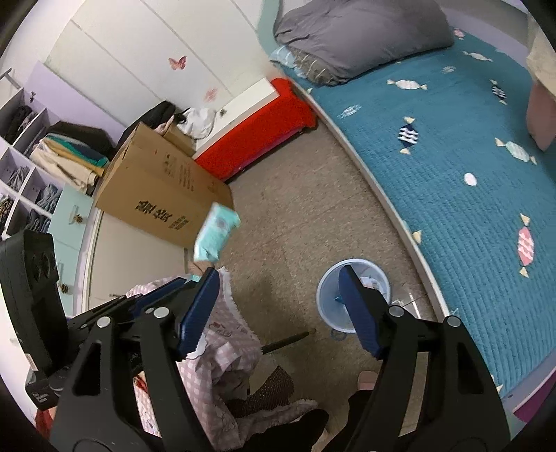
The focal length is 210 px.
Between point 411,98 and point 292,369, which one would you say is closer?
point 411,98

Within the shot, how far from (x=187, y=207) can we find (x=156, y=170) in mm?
293

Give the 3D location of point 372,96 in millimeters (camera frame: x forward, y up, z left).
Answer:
(699, 466, -369)

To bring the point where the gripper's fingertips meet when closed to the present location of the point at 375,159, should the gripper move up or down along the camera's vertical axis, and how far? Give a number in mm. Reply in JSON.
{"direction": "up", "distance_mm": 204}

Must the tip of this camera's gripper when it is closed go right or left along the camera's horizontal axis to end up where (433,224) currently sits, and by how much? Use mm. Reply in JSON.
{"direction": "right", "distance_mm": 385}

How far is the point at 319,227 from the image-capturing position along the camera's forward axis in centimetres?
108.9

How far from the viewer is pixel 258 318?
3.411 ft

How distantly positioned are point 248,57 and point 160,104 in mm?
676

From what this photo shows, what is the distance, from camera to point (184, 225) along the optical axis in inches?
49.18

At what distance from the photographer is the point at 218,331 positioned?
15.93 inches

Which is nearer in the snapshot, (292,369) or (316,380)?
(316,380)

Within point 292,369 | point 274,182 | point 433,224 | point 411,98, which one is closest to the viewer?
point 433,224

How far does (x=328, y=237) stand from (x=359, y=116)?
592 millimetres

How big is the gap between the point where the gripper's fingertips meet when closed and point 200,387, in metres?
0.338

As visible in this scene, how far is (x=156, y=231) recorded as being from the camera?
3.994 ft

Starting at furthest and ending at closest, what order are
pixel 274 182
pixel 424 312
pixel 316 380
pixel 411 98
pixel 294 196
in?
pixel 274 182, pixel 294 196, pixel 316 380, pixel 424 312, pixel 411 98

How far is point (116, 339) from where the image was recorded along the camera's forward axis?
0.052 metres

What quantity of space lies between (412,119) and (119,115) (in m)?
1.780

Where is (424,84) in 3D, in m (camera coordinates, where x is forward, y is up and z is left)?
(0.592, 0.519, -0.582)

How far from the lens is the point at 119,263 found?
930 mm

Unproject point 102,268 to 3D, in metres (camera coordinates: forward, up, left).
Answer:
(0.812, -0.283, 0.925)

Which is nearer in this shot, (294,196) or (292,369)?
(292,369)

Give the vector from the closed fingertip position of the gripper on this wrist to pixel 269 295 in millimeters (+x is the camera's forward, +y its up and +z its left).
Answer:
(940, -391, 54)

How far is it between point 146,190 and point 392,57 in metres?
1.357

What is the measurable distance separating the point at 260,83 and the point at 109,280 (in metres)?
1.522

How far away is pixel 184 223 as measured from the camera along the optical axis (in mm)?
1231

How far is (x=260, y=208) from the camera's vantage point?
53.08 inches
